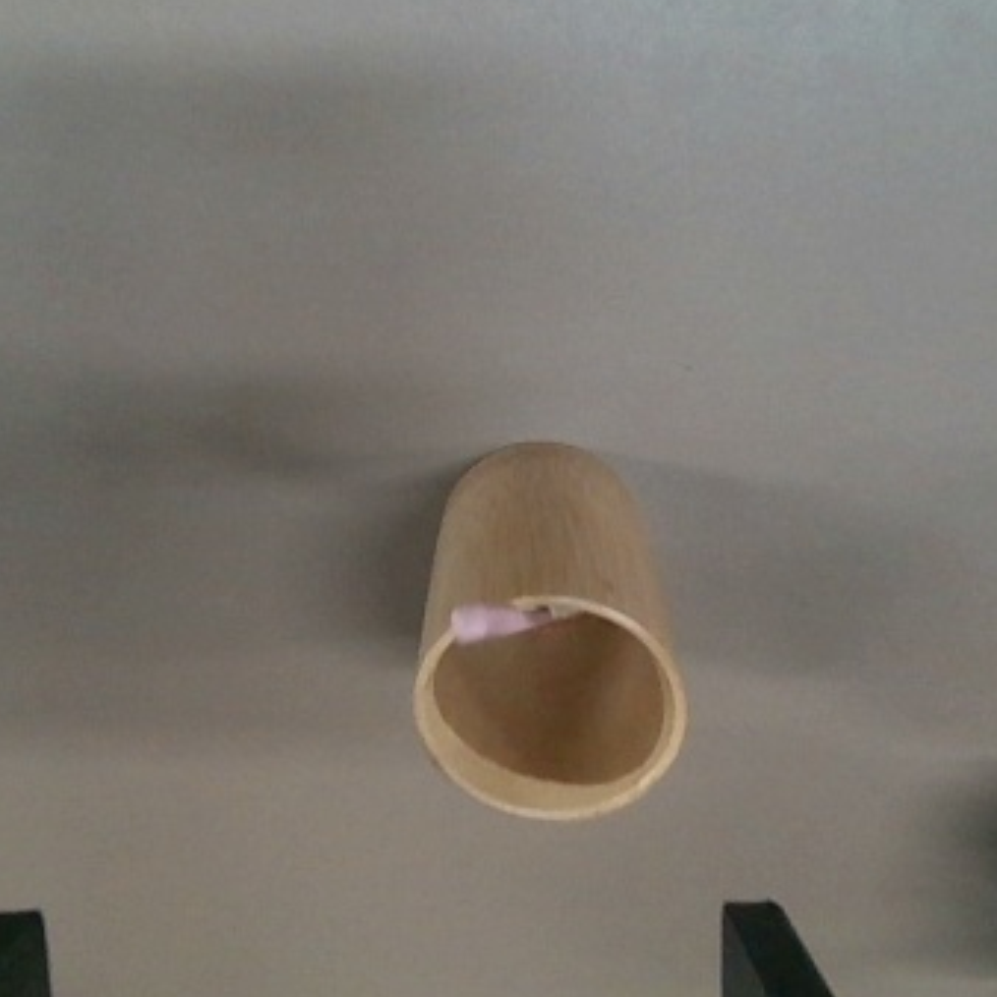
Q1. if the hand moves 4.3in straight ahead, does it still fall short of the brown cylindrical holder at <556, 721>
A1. Yes.

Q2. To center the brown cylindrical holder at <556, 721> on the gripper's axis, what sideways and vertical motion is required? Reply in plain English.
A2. Go 1.7in right and 1.6in down.

